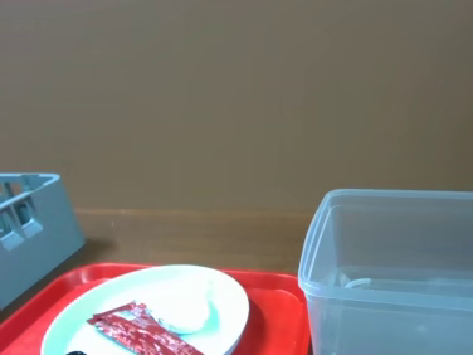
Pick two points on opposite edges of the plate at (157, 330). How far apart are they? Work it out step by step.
Real span ≈ 17.9 cm
Opposite edges: (44, 338), (244, 325)
Apparent span = √((244 − 44)² + (338 − 325)²) = 200 px
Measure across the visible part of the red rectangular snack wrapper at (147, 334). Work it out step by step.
Real span ≈ 3.3 cm
Opposite edges: (135, 353), (156, 322)
Apparent span = √((156 − 135)² + (353 − 322)²) = 37 px
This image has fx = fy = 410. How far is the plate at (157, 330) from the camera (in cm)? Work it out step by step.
Distance = focal length × real span / apparent span = 410 × 17.9 / 200 = 36.7 cm
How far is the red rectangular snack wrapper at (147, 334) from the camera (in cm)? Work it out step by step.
Distance = focal length × real span / apparent span = 410 × 3.3 / 37 = 36.6 cm
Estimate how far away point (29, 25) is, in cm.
57.9
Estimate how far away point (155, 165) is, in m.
0.645
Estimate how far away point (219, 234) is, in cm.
57.8
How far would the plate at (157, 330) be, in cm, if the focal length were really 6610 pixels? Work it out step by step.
Distance = focal length × real span / apparent span = 6610 × 17.9 / 200 = 591.6 cm
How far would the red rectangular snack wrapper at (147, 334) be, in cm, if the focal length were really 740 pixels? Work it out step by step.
Distance = focal length × real span / apparent span = 740 × 3.3 / 37 = 66.0 cm
